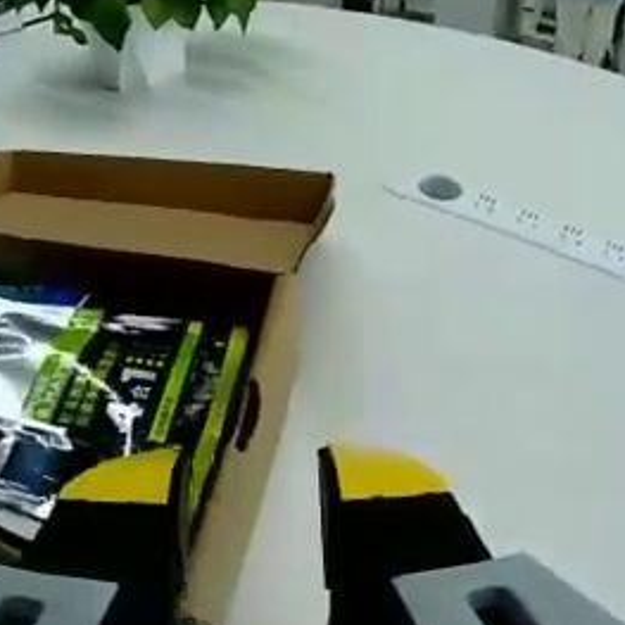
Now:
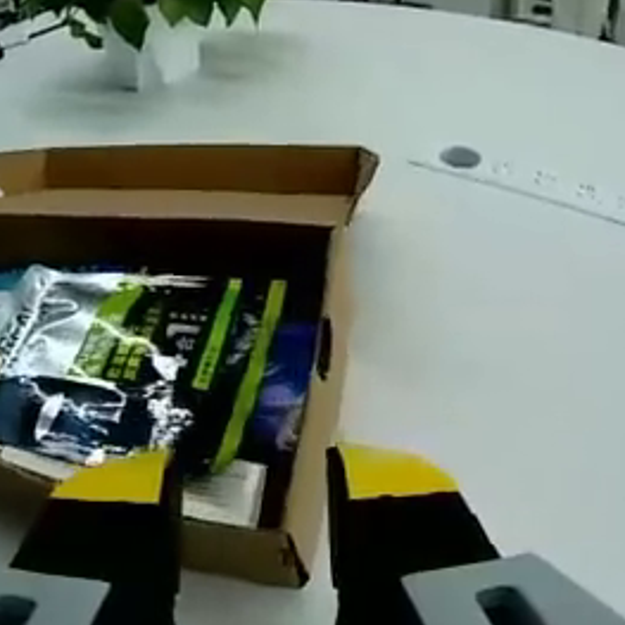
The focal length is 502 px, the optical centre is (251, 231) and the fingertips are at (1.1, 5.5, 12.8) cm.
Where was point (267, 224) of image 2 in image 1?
[213, 264]
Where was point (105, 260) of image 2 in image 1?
[61, 279]
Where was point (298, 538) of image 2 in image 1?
[198, 610]
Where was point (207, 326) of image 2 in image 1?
[165, 373]
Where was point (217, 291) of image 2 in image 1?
[177, 333]
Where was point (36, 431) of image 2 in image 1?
out of view
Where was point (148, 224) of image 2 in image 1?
[93, 250]
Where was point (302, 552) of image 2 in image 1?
[209, 618]
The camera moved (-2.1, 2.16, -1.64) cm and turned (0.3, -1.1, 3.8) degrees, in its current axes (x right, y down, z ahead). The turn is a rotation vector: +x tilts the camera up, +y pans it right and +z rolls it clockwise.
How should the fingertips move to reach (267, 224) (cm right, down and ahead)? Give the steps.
Match in image 1: (213, 264)
Lens distortion: small
With the camera's turn undone = (213, 264) rotated by (-0.3, 1.1, -3.8) degrees = (225, 269)
Shift in y = 269 - 224 = 45 px
Pixels from centre = 269 - 231 = 38 px
Depth = (focal length * move down - pixels from centre * move ahead) / shift = (502 * 2.16 - 38 * (-1.64)) / 45 = (1084.32 - (-62.32)) / 45 = 1146.64 / 45 = 25.5 cm
Right of the camera = (x - centre x) * depth / focal length = (267 - 251) * 25.5 / 502 = 0.8 cm
Down from the camera = (y - centre y) * depth / focal length = (224 - 231) * 25.5 / 502 = -0.4 cm
From the fingertips = (right, down, depth) - fingertips = (0.8, -0.4, 25.5) - (1.1, 5.5, 12.8) = (-0.3, -5.9, 12.7) cm
Is that point where the fingertips would close? no
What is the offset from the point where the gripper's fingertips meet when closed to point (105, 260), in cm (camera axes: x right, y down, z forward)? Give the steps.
Match in image 1: (61, 279)
Lens distortion: too large to triangulate
Estimated depth ≈ 29.8 cm
Right of the camera ≈ -9.0 cm
Down from the camera ≈ 1.8 cm
From the fingertips = (right, down, depth) - fingertips = (-9.0, 1.8, 29.8) - (1.1, 5.5, 12.8) = (-10.1, -3.7, 17.0) cm
Is that point where the fingertips would close? no
